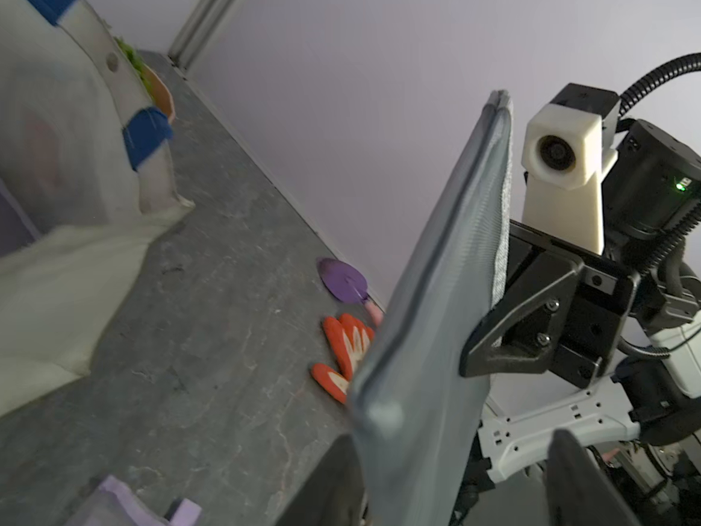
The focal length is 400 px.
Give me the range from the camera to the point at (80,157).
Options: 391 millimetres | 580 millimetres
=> 391 millimetres
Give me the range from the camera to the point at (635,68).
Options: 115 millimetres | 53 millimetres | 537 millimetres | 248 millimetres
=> 537 millimetres
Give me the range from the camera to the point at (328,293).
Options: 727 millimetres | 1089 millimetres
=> 727 millimetres
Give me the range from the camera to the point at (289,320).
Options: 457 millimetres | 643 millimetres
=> 643 millimetres
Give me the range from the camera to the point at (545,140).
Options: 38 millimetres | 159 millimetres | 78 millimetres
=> 159 millimetres
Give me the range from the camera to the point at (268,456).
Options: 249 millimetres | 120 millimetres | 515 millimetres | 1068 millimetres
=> 515 millimetres
